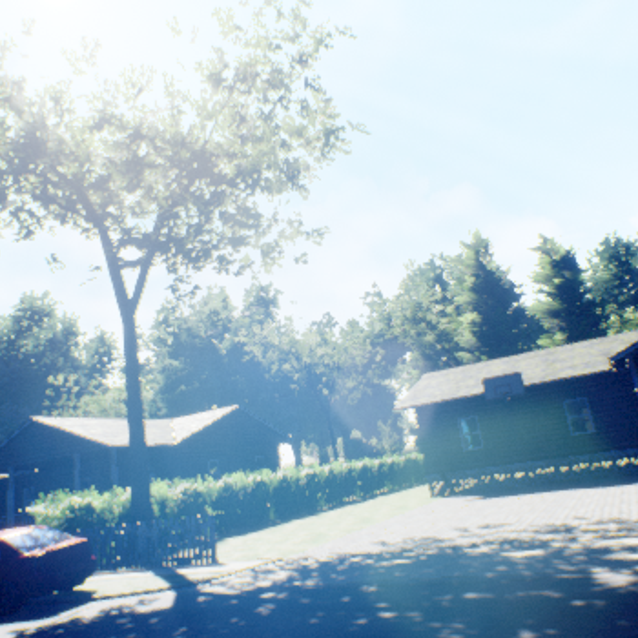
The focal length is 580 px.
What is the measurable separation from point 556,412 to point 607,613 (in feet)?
72.3

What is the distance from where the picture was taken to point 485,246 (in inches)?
2523

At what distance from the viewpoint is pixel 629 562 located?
29.0 feet

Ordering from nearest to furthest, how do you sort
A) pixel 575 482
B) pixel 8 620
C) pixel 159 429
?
pixel 8 620
pixel 575 482
pixel 159 429

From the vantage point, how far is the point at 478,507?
20727 mm

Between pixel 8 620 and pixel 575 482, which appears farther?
pixel 575 482

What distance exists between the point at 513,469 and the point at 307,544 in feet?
46.4

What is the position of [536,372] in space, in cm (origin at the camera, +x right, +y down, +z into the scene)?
(1043, 259, 2815)

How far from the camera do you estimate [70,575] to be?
13003mm

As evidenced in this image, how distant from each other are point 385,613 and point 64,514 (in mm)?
14356

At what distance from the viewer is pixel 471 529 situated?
50.2ft

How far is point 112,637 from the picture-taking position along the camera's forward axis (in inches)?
350

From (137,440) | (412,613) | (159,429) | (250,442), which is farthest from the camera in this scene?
(250,442)

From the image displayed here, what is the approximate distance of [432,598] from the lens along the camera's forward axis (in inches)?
331

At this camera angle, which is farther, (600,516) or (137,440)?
(137,440)

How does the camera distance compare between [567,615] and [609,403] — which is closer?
[567,615]

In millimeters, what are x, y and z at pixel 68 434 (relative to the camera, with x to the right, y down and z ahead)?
(-12695, 5864, 29528)

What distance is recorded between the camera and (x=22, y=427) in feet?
99.8

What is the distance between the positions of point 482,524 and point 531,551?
5611mm

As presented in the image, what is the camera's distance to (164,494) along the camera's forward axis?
74.3ft

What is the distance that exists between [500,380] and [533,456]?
3.93 metres

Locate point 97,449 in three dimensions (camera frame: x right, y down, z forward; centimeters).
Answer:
(-1080, 635, 2845)

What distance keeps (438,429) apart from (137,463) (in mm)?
15701
